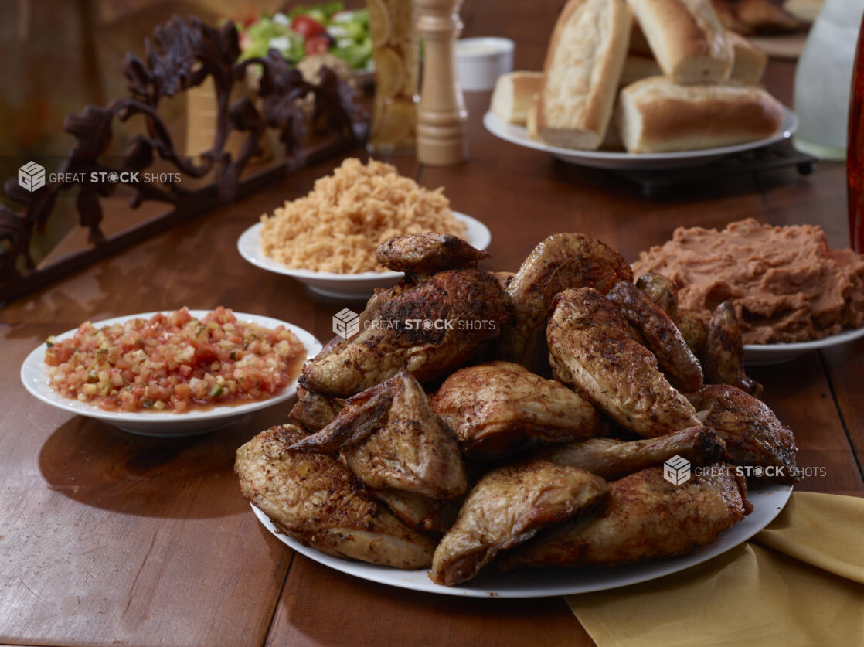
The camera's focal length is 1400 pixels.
Estimate how far from the lens point x=411, y=338 is.
a: 0.37m
b: 0.24m
c: 0.56m
d: 0.86m
d
Find which of the white serving plate at pixel x=555, y=576 and the crusty bread loaf at pixel x=694, y=116 lies farther from the camera.
a: the crusty bread loaf
b: the white serving plate
a
camera to the diced tomato salsa dish at pixel x=175, y=361 distance pls
a: 0.99m
b: 1.44m
c: 0.46m
d: 0.68m
a
Of the two, the roasted chicken breast at pixel x=416, y=335 and the bowl of rice at pixel x=351, y=229, which one is farther back?
a: the roasted chicken breast
b: the bowl of rice
b
If you stretched a string from the diced tomato salsa dish at pixel x=175, y=361 straight to the crusty bread loaf at pixel x=694, y=116, how long would it be?
a: 0.37m
b: 2.45m
c: 0.69m
d: 1.30m
c
How far does the camera sit from point x=603, y=48?
a: 1.49m
b: 0.46m
c: 0.82m
d: 0.25m
a
What is the distance between the roasted chicken breast at pixel x=416, y=335 and the white serving plate at pixel x=555, y=576, measured point to point?
a: 0.17m
b: 0.25m
c: 0.08m
d: 0.12m
a
Guess how far point x=583, y=190 is from the lens.
a: 0.38m
b: 1.53m
c: 0.76m
d: 3.07m
b
